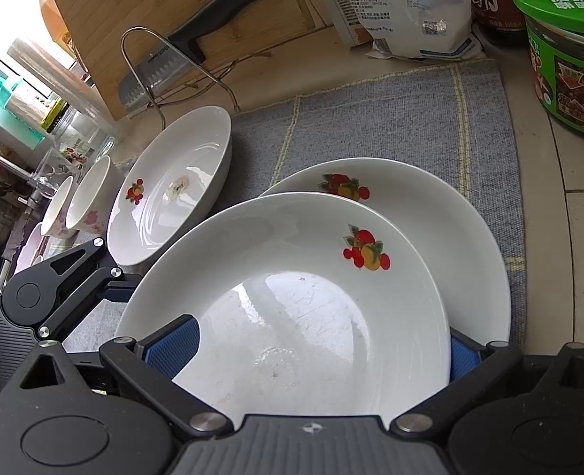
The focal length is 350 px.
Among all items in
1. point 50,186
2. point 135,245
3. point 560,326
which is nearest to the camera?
point 560,326

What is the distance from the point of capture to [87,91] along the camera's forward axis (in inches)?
19.52

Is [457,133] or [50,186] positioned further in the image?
[50,186]

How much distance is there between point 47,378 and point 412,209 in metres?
0.17

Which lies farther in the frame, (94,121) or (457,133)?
(94,121)

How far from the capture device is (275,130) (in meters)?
0.30

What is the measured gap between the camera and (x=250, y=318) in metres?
0.17

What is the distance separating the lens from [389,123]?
0.23 meters

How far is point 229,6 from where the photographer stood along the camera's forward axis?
255 mm

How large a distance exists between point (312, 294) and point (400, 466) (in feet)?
0.39

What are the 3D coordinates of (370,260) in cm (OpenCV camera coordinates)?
(3.2, 0.9, 14.2)

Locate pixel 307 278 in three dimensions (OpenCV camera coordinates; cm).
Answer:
(0.7, 1.9, 16.4)

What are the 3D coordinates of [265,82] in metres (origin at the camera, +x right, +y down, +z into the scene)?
(-0.031, -0.171, 0.360)

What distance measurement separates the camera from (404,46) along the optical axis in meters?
0.23

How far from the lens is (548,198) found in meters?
0.15

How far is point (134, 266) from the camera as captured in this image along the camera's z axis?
0.28 m

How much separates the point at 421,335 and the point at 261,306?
0.08m

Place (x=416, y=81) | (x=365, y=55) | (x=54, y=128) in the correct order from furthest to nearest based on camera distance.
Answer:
(x=54, y=128), (x=365, y=55), (x=416, y=81)

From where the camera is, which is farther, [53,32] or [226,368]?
[53,32]

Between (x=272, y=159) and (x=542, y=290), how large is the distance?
0.22m

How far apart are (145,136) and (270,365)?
469 millimetres

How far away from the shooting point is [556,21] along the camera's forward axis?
0.335ft

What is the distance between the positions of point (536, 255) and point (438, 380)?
94 millimetres
